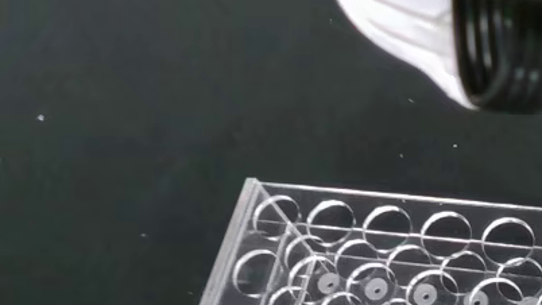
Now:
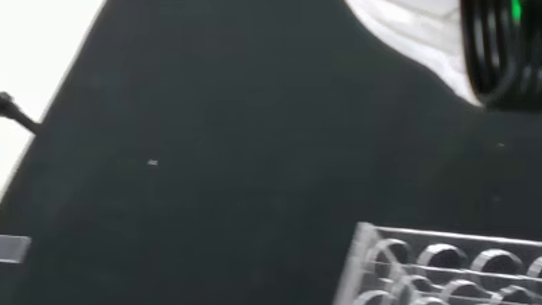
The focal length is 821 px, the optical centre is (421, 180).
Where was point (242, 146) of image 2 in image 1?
[136, 100]
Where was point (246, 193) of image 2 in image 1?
[139, 150]
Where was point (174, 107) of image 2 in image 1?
[65, 58]
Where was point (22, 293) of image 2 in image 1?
out of view
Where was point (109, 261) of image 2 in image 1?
out of view
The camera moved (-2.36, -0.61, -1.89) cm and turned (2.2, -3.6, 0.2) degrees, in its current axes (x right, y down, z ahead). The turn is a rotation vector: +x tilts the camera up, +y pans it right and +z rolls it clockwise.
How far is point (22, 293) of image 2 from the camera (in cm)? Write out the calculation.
Match in image 1: out of view, so can't triangulate
Depth by eye ≈ 49.7 cm
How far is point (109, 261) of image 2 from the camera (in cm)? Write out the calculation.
Match in image 1: out of view, so can't triangulate
Depth by eye ≈ 49.2 cm
